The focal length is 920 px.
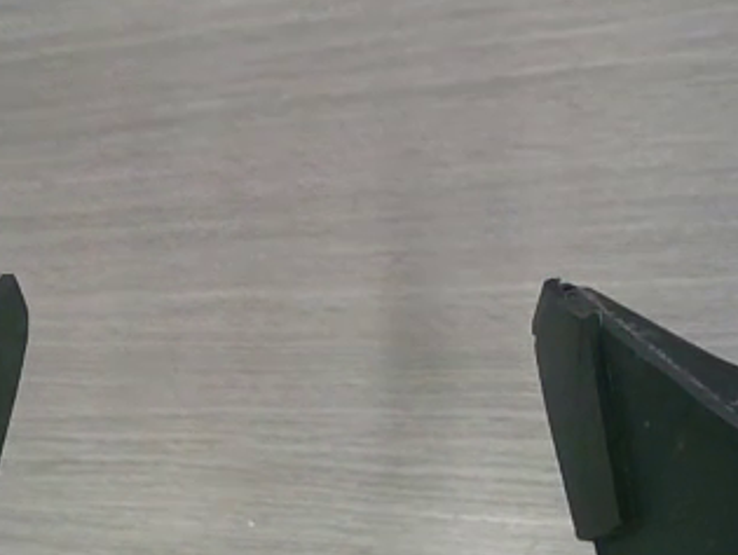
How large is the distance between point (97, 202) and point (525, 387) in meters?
0.201

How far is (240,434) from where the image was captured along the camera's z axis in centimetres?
37.6

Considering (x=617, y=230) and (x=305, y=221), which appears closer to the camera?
(x=617, y=230)

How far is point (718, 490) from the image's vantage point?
9.6 centimetres

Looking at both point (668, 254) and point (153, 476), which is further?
point (153, 476)

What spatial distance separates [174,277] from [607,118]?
18.8cm

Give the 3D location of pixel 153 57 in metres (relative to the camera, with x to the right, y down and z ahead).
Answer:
(-0.097, -0.099, 0.402)

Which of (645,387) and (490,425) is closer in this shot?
(645,387)

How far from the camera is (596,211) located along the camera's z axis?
0.349 meters

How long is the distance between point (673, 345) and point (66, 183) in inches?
13.46

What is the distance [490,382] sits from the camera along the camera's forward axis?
354mm

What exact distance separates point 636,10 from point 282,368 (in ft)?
0.646

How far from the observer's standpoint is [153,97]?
40.0 cm

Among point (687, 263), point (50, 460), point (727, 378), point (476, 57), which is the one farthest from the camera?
point (50, 460)

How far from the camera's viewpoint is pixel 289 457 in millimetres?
370

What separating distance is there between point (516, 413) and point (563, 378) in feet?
0.676

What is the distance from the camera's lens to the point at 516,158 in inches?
14.11

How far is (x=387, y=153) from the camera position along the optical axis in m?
0.371

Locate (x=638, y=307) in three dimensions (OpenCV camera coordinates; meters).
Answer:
(0.097, 0.010, 0.343)

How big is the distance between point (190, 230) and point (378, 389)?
105mm

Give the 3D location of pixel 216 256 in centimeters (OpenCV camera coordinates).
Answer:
(-6.5, -0.9, 38.6)

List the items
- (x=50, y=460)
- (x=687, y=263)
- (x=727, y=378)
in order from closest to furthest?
(x=727, y=378)
(x=687, y=263)
(x=50, y=460)

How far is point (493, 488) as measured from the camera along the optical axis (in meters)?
0.350
